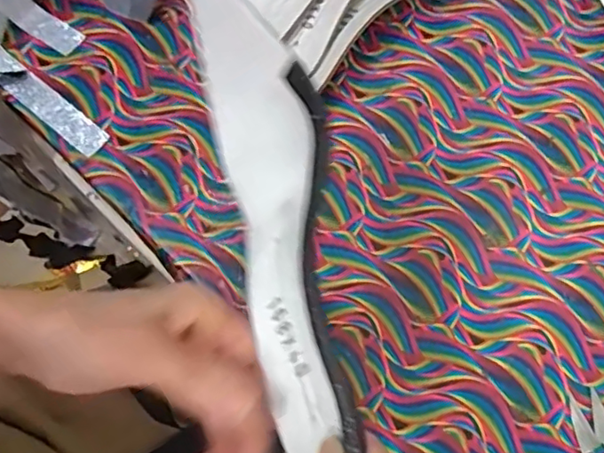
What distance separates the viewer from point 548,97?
46.1 centimetres

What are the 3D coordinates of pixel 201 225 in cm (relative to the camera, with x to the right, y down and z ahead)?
(-7.4, 0.0, 45.1)

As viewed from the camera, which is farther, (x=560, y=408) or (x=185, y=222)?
(x=185, y=222)

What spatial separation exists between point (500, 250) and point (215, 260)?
0.703ft

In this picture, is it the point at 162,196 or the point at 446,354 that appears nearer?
the point at 446,354

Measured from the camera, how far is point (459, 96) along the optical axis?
1.536 ft

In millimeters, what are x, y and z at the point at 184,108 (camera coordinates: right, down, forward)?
(-91, -93, 482)

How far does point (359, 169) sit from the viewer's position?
452mm

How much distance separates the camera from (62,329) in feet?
0.942

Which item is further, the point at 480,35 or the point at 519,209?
the point at 480,35

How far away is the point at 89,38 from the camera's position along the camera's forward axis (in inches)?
20.32

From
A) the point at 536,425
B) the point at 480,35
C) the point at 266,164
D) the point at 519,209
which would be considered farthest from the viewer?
the point at 480,35

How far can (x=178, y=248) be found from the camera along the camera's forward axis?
445mm

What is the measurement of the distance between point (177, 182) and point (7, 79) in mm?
167

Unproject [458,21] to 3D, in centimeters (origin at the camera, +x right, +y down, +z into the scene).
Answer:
(13.6, -17.6, 49.1)

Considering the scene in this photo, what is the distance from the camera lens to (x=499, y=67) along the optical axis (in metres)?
0.475

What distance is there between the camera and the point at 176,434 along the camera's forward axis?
1.723 ft

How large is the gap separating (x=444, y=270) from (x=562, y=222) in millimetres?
101

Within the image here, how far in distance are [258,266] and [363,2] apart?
0.269 metres

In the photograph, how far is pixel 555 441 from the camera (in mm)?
373

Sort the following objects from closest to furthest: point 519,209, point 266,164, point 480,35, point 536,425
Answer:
point 266,164 → point 536,425 → point 519,209 → point 480,35

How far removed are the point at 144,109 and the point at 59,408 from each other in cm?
26.2

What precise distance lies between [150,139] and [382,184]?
0.187 m
